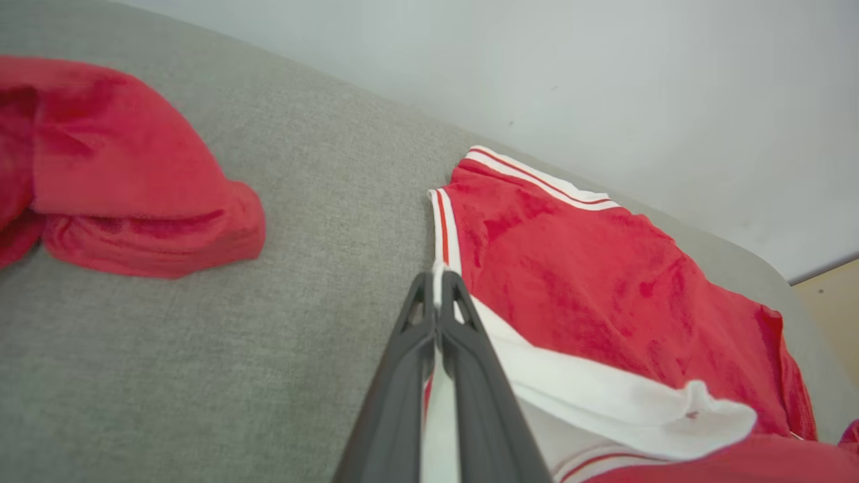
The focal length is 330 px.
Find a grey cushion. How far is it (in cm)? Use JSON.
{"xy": [189, 380], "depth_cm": 12.4}
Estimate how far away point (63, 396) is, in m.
0.11
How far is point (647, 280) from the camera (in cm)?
25.5
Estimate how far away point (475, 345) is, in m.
0.07
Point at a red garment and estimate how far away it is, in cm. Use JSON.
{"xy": [117, 190], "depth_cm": 11.6}
